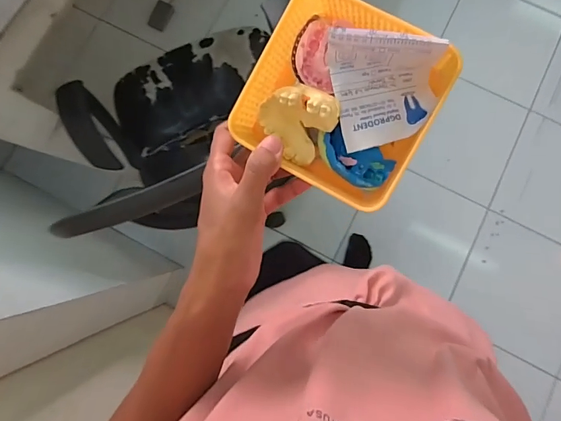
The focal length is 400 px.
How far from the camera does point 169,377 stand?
319 mm

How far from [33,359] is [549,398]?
1.397m

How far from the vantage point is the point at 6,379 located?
0.697 metres

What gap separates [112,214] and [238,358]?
0.315 meters

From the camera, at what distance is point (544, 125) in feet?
4.291

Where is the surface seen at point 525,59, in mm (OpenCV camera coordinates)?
(903, -558, 1343)

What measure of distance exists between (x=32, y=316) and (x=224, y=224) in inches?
21.96

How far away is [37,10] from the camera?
68.9 cm

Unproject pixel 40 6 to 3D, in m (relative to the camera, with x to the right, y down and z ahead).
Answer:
(-0.424, -0.365, 0.690)

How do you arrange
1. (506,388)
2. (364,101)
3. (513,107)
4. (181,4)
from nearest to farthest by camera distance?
1. (364,101)
2. (506,388)
3. (513,107)
4. (181,4)

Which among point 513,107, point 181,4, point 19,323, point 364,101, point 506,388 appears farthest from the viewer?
point 181,4

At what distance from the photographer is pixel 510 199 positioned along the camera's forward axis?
1342 millimetres

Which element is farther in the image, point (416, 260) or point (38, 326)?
point (416, 260)

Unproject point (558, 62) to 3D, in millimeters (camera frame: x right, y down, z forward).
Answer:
(1010, -538, 1314)

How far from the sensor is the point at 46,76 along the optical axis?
142.5 cm

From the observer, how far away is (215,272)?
288 mm

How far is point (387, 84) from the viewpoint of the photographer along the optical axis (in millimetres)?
296

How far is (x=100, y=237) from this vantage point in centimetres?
86.1

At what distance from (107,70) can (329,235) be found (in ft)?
3.355

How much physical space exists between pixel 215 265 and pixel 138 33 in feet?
4.822

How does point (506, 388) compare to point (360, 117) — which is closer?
point (360, 117)

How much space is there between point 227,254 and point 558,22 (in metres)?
1.638

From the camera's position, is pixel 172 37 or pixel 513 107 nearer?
pixel 513 107
